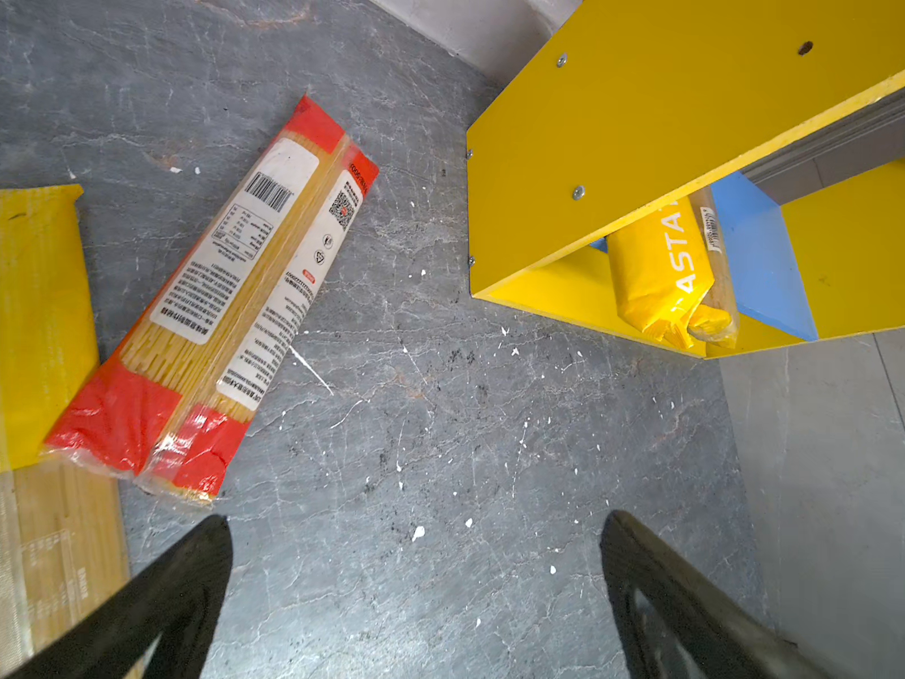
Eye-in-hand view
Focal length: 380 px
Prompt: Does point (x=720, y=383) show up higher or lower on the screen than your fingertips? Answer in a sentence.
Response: In the picture, point (x=720, y=383) appears higher than the fingertips.

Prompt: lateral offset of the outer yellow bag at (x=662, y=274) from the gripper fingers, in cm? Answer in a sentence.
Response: The lateral offset of the outer yellow bag at (x=662, y=274) from the gripper fingertips is 16.7 cm right.

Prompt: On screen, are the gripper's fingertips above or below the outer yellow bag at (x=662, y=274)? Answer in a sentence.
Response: The gripper's fingertips appear below the outer yellow bag at (x=662, y=274) in the shot.

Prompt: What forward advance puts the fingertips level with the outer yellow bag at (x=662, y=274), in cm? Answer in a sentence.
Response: In the gripper's forward direction, the gap from the tips to the outer yellow bag at (x=662, y=274) measures 17.9 cm.

